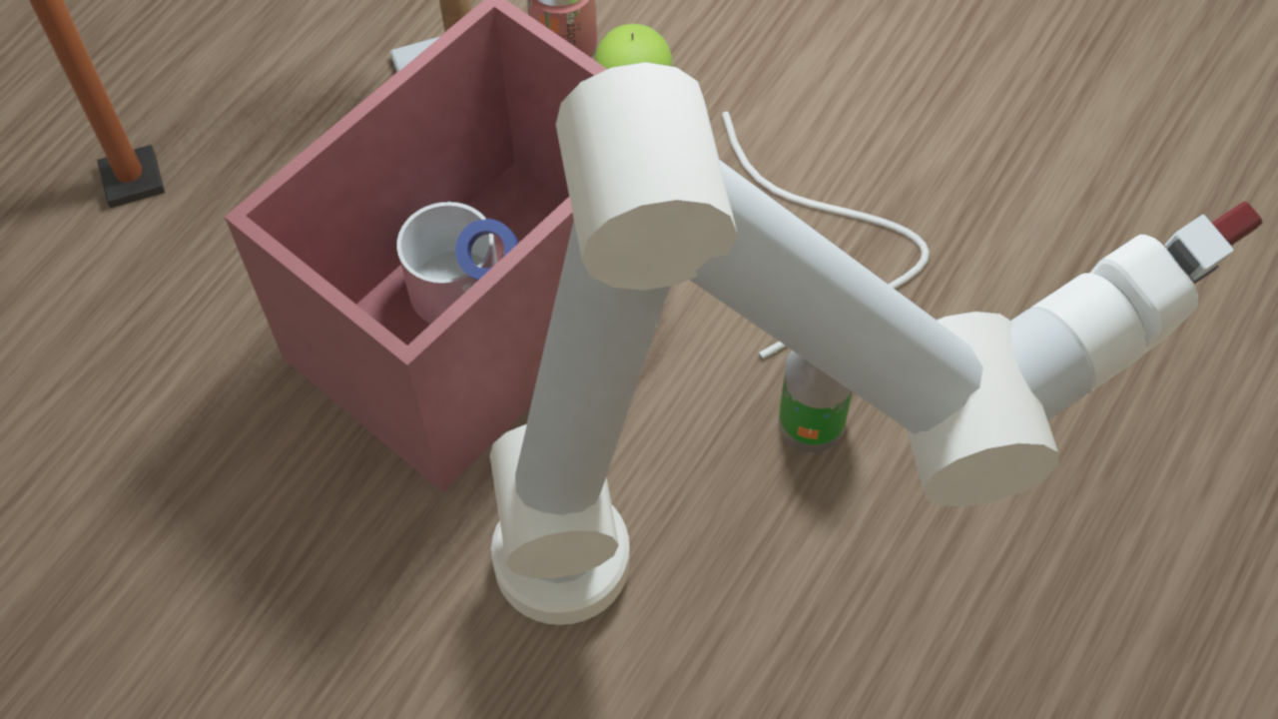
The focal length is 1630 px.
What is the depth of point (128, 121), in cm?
158.1
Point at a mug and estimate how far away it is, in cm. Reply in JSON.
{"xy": [437, 257], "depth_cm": 149.0}
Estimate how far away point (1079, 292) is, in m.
1.03
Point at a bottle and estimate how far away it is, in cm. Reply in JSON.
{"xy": [812, 406], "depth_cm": 132.5}
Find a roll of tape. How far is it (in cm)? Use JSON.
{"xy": [476, 232], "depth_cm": 137.7}
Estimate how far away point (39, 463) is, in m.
1.40
